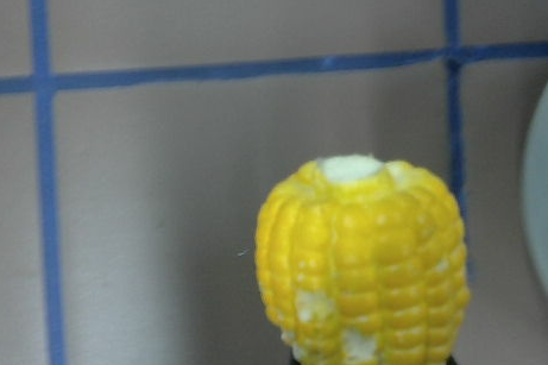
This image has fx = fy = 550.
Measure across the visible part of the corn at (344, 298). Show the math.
Real size ≈ 4.6 cm
Opposite edges: (265, 305), (467, 288)
Size in the image = √((467 − 265)² + (305 − 288)²) = 203 px
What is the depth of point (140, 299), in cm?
32.7
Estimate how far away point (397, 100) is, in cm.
34.2
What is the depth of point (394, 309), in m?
0.114
